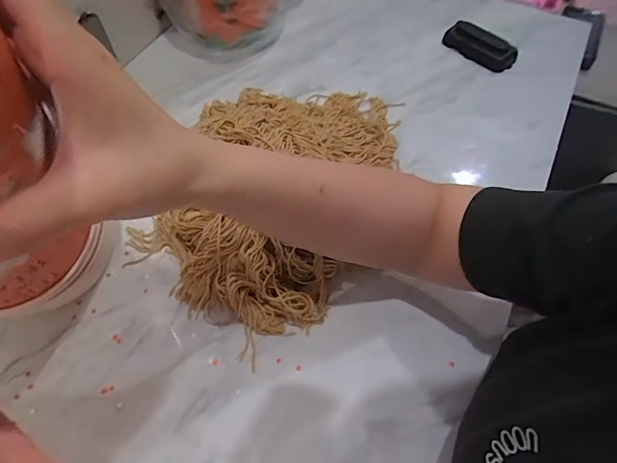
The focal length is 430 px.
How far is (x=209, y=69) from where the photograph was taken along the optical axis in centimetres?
62.9

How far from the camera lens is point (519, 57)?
2.048ft

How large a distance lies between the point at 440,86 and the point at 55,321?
0.56 m

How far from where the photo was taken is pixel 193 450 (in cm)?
37.3

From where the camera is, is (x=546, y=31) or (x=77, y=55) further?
(x=546, y=31)

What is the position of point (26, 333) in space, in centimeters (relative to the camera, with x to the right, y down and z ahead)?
(-27.6, 10.0, 42.1)

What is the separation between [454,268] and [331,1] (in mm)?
548

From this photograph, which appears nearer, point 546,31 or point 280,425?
point 280,425

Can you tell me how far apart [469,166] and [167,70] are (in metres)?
0.45

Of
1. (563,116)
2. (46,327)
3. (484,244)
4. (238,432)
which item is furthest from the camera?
(563,116)

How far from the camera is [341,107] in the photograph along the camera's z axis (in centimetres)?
56.8

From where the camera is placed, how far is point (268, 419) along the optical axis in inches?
15.20

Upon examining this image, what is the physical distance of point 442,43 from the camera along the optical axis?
651 millimetres

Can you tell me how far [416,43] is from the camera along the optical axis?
650mm

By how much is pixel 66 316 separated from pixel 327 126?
1.151 feet

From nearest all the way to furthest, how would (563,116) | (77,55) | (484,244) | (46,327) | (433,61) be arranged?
1. (77,55)
2. (484,244)
3. (46,327)
4. (563,116)
5. (433,61)

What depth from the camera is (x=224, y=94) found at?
2.009ft

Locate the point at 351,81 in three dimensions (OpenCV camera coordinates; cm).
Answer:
(6.1, -21.6, 62.1)

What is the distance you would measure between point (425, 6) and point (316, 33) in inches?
7.64

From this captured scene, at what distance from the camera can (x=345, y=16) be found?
69.2 centimetres

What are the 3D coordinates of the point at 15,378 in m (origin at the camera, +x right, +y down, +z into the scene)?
(-0.274, 0.137, 0.403)

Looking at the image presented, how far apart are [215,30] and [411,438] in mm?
561

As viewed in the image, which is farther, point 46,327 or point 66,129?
point 46,327
